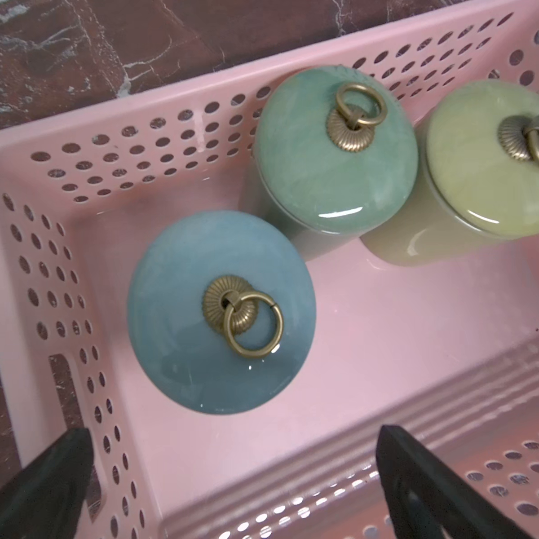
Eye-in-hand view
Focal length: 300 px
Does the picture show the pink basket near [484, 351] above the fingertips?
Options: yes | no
yes

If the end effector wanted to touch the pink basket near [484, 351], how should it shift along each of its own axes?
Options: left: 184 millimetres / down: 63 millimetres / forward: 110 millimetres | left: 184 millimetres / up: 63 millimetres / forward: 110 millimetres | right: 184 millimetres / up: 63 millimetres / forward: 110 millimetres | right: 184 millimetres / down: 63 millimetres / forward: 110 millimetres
right: 184 millimetres / down: 63 millimetres / forward: 110 millimetres

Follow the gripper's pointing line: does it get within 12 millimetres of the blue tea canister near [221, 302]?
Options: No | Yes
No

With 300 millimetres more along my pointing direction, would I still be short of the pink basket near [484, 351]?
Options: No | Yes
No

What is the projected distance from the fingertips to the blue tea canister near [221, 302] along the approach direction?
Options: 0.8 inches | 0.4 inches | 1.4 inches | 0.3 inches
1.4 inches

